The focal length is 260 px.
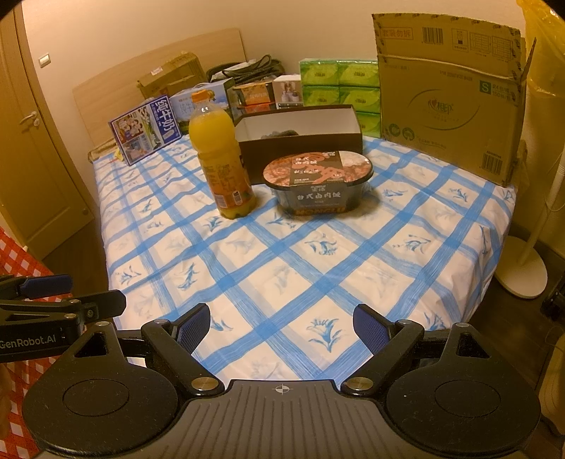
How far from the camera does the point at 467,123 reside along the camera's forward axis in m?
0.470

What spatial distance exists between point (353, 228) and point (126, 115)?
1001 mm

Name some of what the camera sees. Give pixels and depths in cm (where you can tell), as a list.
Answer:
- instant rice bowl (318, 182): 44.9 cm
- dark open box (300, 148): 54.9 cm
- orange juice bottle (220, 159): 47.0 cm
- fan stand (526, 261)

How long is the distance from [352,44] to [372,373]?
1.534m

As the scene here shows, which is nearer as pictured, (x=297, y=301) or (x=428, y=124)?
(x=297, y=301)

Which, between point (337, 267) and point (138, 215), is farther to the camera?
point (138, 215)

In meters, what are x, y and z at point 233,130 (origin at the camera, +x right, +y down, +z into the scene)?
(-0.092, -0.216, 0.465)

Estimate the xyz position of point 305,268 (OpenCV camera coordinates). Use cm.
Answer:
(3.8, 3.9, 42.8)

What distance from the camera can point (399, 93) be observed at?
58.4 centimetres

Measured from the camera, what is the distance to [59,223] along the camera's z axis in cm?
148.6

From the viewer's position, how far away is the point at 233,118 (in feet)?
3.409

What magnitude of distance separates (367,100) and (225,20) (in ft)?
5.530

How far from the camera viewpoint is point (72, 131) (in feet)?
4.145

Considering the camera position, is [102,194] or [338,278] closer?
[338,278]

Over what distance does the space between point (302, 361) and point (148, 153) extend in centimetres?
107.2

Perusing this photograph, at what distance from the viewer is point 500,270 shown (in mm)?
787

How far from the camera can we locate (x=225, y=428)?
4.2cm

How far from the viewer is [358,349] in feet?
1.008
